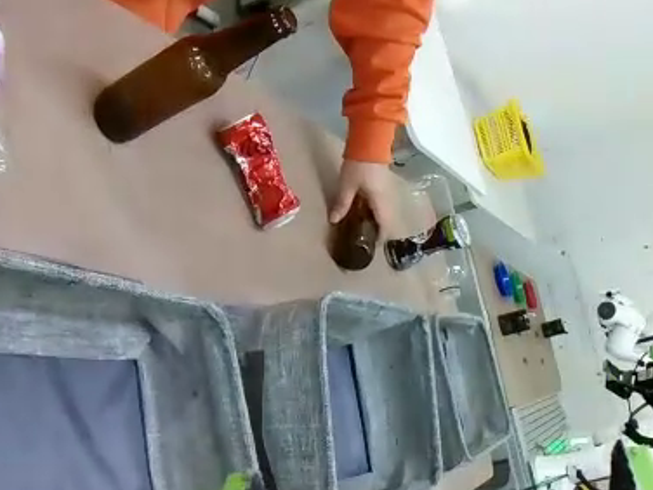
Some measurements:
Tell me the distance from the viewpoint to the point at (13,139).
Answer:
It's 43.6 centimeters away.
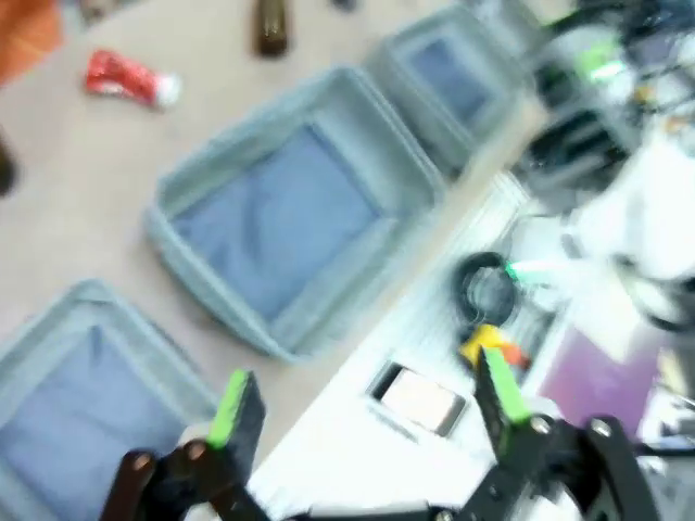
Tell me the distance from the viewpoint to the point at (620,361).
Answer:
It's 76.8 centimeters away.
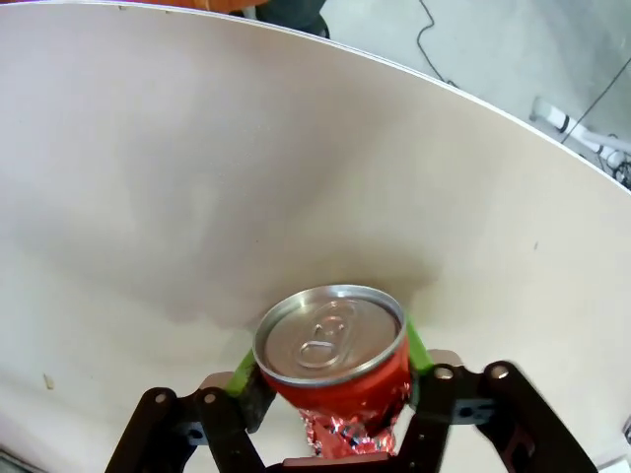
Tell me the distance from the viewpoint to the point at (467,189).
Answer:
It's 13.0 centimeters away.
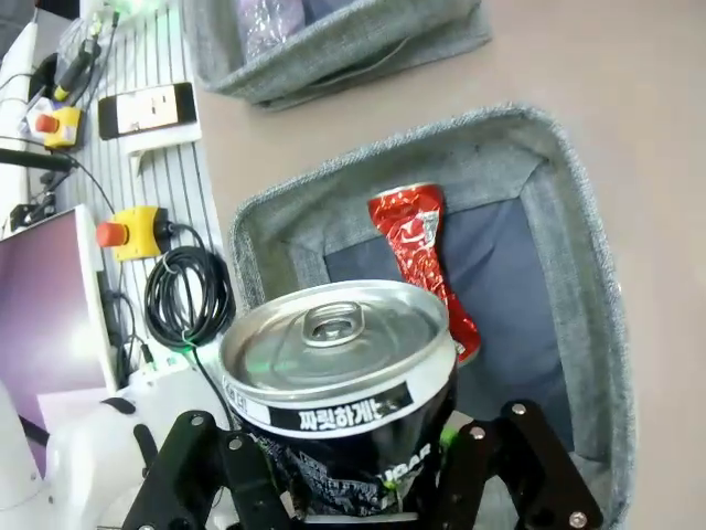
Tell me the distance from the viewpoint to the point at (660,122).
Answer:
It's 22.5 centimeters away.
